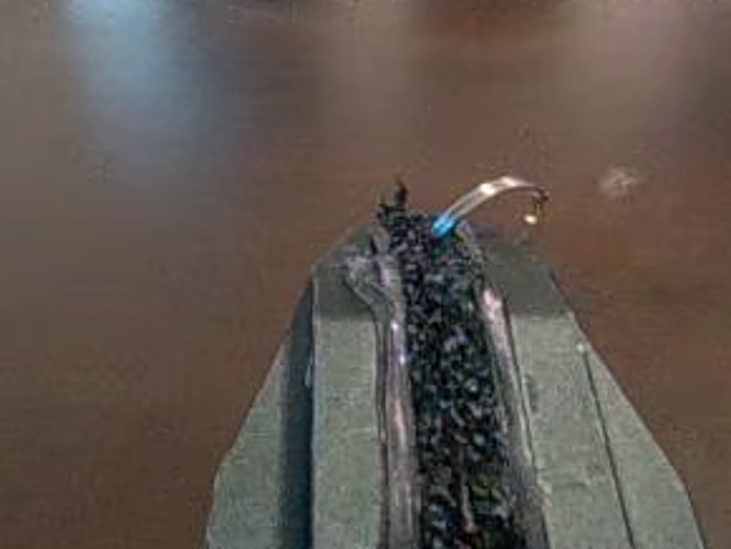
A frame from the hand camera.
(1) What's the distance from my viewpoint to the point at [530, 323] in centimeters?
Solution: 8.8 centimetres
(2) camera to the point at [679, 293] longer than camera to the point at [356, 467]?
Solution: yes
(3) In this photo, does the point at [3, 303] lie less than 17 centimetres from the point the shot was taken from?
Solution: no
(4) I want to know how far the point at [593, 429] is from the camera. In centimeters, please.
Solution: 7.9 centimetres
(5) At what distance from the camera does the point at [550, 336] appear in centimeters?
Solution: 8.6 centimetres
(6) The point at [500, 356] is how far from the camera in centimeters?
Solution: 8.4 centimetres
